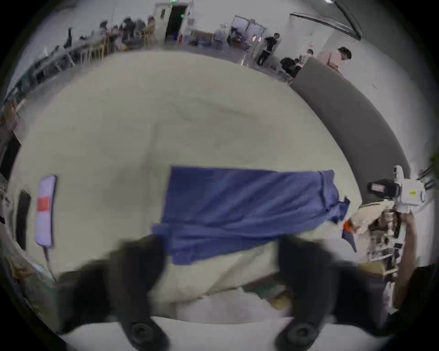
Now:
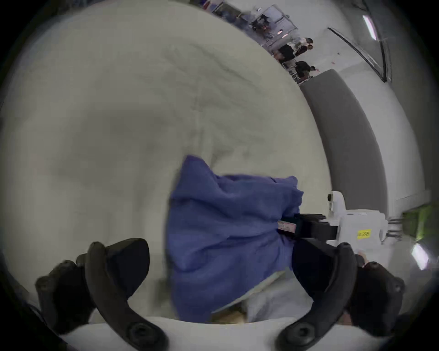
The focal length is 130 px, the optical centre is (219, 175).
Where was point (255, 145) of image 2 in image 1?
[256, 159]
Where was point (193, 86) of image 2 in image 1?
[207, 135]
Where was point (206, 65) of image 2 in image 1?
[208, 115]
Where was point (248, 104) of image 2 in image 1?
[245, 132]
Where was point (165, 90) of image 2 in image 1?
[193, 144]
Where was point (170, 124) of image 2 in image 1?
[204, 163]
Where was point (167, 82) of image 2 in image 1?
[192, 138]
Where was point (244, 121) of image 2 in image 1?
[245, 146]
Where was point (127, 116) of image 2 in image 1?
[180, 164]
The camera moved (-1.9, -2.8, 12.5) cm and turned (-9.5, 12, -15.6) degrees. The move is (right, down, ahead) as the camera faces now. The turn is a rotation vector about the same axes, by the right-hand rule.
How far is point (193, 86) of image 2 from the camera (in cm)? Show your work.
Match in image 1: (207, 135)
Lens distortion: too large to triangulate
Estimated depth ≈ 17.1 cm
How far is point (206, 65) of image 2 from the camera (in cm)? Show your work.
Match in image 1: (208, 115)
Lens distortion: too large to triangulate
Estimated depth ≈ 20.2 cm
